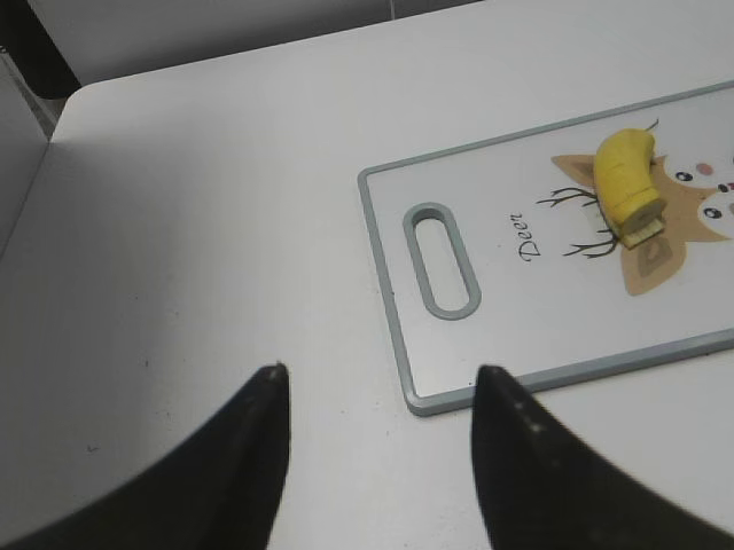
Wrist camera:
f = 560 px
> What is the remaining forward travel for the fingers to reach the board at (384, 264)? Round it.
28 centimeters
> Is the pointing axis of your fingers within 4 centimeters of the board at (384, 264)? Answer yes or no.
no
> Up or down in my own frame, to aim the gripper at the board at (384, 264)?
down
